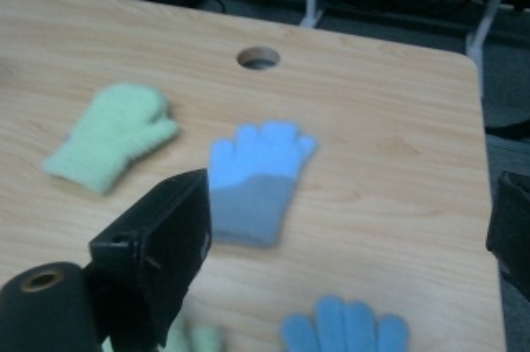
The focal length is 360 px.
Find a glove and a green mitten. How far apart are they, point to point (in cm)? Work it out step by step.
Glove: pixel (346, 347), depth ≈ 20.7 cm
Green mitten: pixel (124, 127), depth ≈ 30.1 cm
Difference across the image ≈ 22.7 cm
Depth difference = 30.1 - 20.7 = 9.4 cm
Total distance = sqrt(difference across the image^2 + depth difference^2) = sqrt(22.7^2 + 9.4^2) = 24.6 cm
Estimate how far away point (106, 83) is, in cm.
37.0
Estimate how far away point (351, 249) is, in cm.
25.8
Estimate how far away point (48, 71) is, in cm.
37.7
